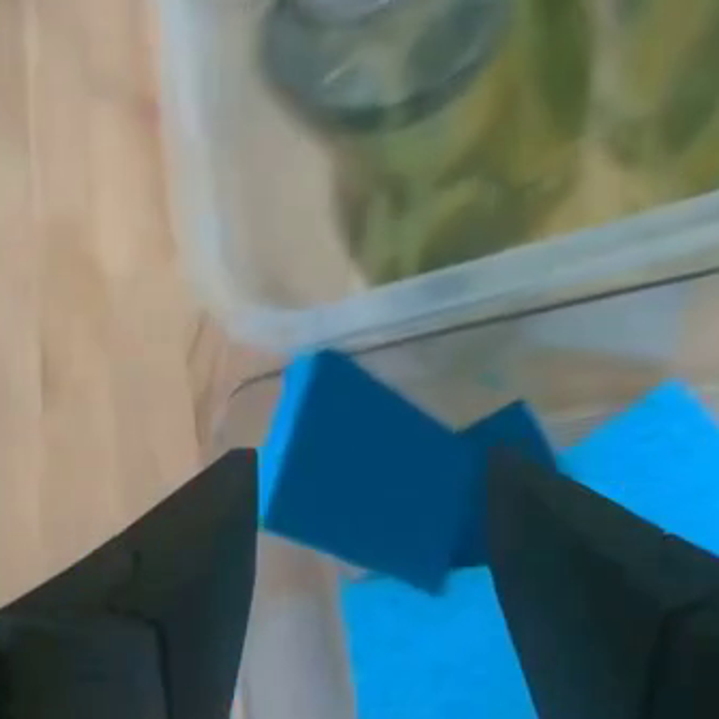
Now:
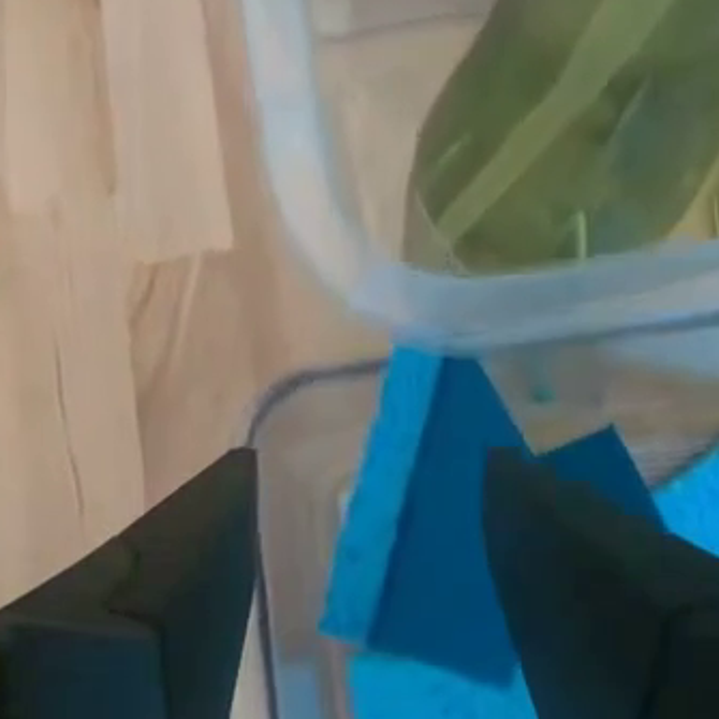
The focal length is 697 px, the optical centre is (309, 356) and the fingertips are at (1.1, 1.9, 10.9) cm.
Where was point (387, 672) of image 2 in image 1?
[369, 589]
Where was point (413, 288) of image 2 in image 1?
[282, 313]
